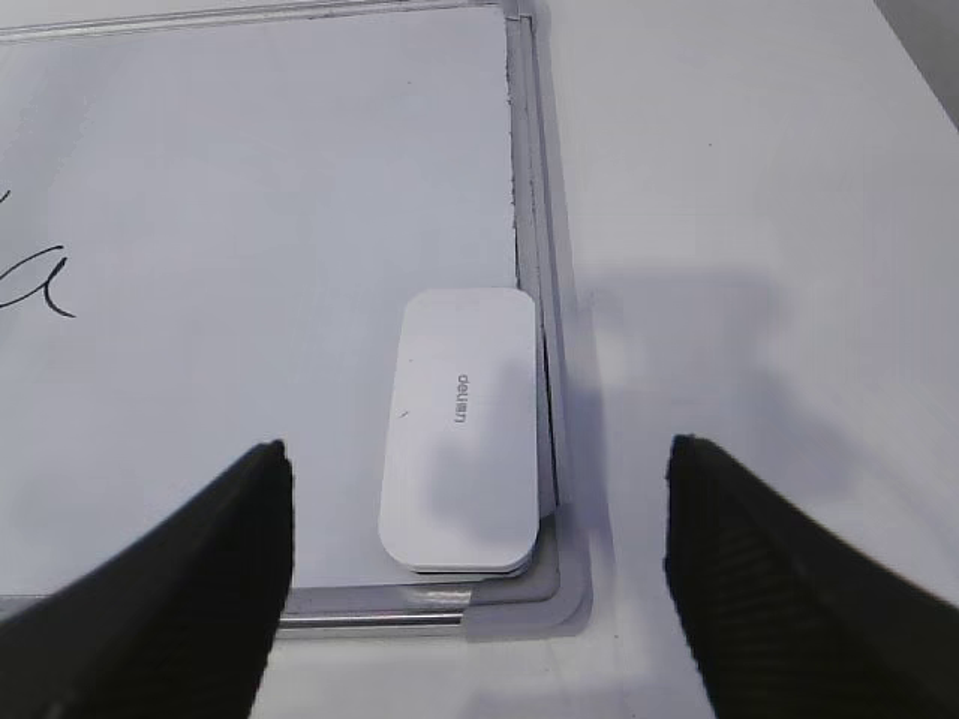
How much farther forward along the gripper's pointing direction is the eraser than the fingertips?
a. 0.064 metres
b. 0.156 metres
c. 0.100 metres
b
Does the ray from the fingers go within 0.035 metres of the eraser?
a. No
b. Yes
a
